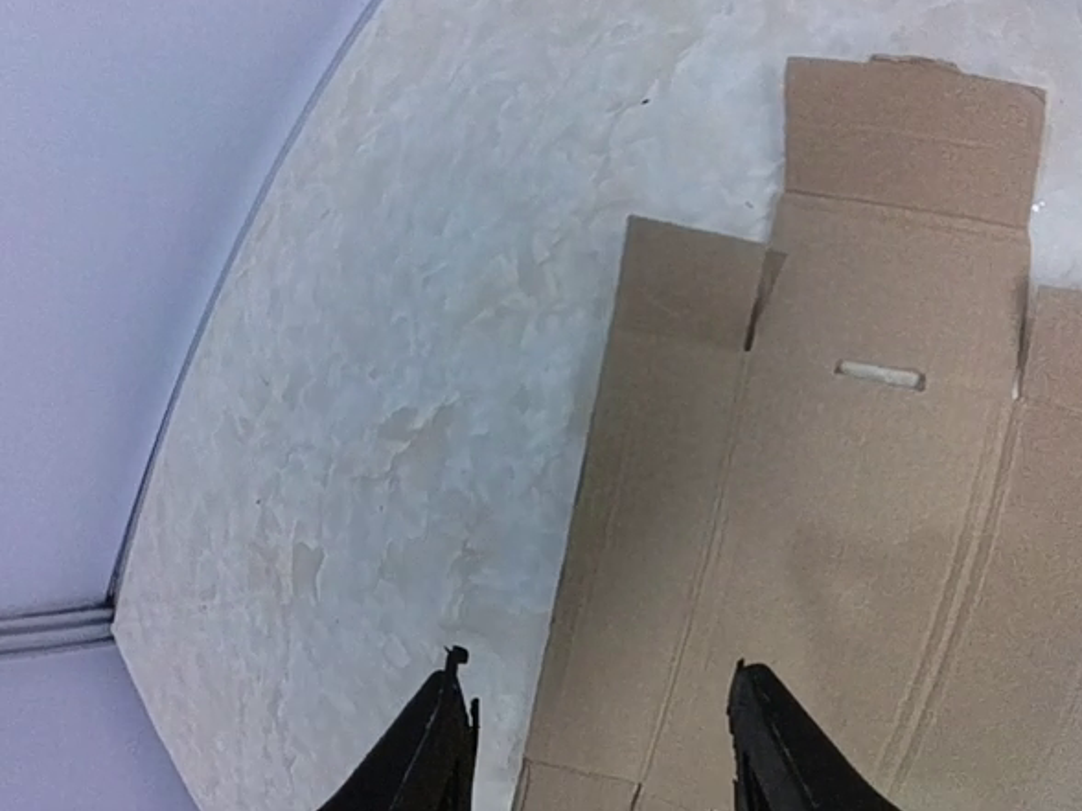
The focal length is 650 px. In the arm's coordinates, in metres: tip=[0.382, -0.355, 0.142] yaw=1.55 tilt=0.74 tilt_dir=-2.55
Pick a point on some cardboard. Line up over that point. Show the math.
Cardboard: at (823, 497)
Going straight down, the gripper lands at: (780, 562)
Offset right in the picture ≈ 0.016 m
Offset up in the picture ≈ 0.023 m
Picture right, in the arm's axes = (cos(yaw), sin(yaw)) = (cos(1.55), sin(1.55)) = (0.021, 1.000)
Picture up, in the arm's axes = (-sin(yaw), cos(yaw)) = (-1.000, 0.021)
Move = offset right × picture right + offset up × picture up = 0.016 × (0.021, 1.000) + 0.023 × (-1.000, 0.021) = (-0.023, 0.016) m
New position = tip + move = (0.382, -0.355) + (-0.023, 0.016) = (0.359, -0.339) m
Length of the move = √((-0.023)² + 0.016²) = 0.028 m
Lined up before moving (within 0.02 m)? 0.028 ≥ 0.02, so no
